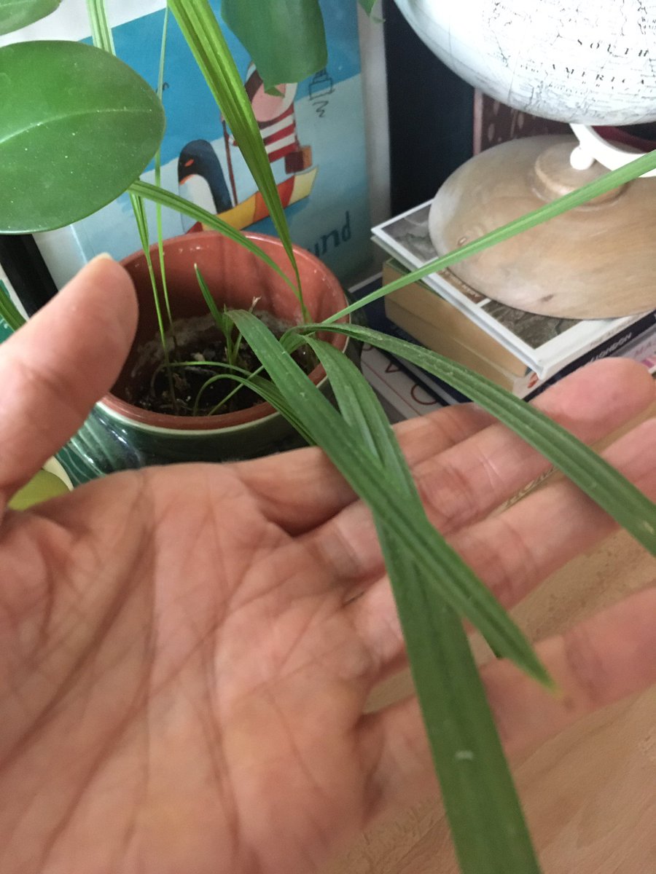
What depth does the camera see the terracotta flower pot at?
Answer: 45.9 cm
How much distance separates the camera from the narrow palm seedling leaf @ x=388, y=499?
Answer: 31.4 cm
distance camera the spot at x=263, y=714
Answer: 33.3 cm
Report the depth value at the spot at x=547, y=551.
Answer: 36.1 cm
